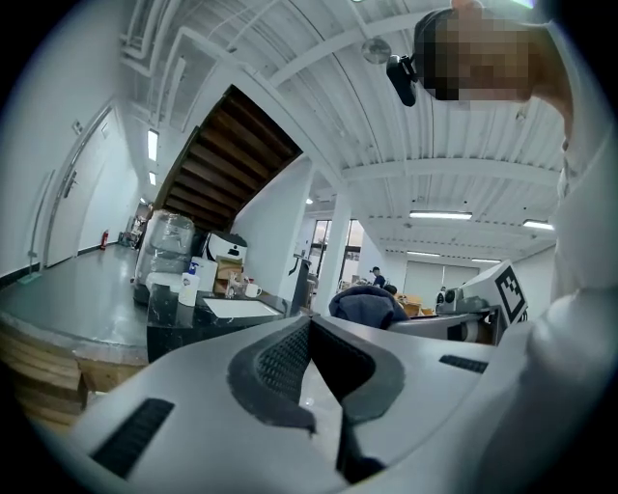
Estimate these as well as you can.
Question: How far off is the spot at pixel [221, 257] from whoever took this picture?
(1) 1.61 m
(2) 0.93 m
Answer: (1) 1.61 m

Question: How far off is the spot at pixel [351, 161] from whoever took this picture?
(1) 2.05 m
(2) 1.02 m
Answer: (1) 2.05 m

Question: How far off is the spot at pixel [206, 126] from whoever took this picture?
(1) 0.55 m
(2) 1.89 m
(3) 0.83 m
(4) 1.25 m
Answer: (4) 1.25 m

